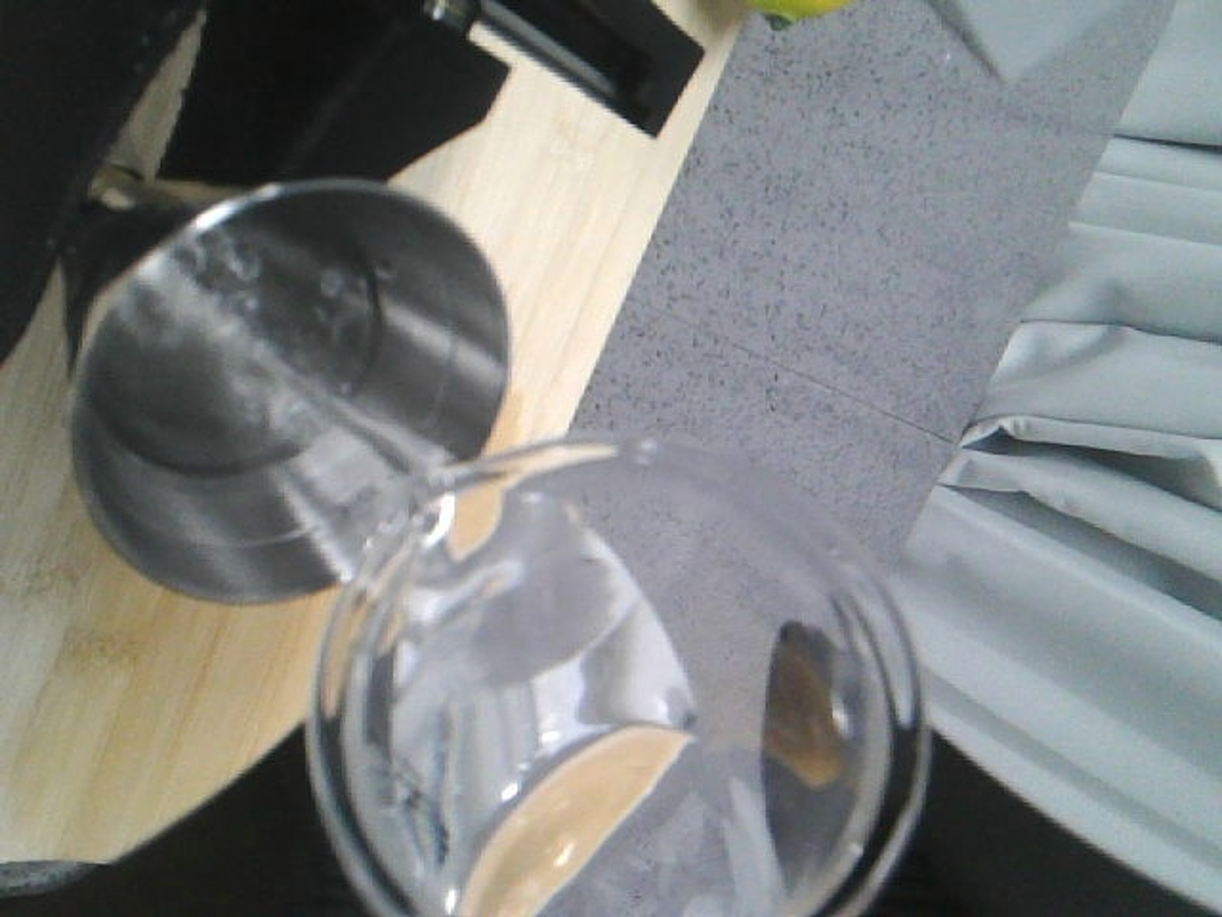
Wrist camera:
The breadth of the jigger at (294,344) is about 1.7 inches.
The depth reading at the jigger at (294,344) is 4.1 inches.
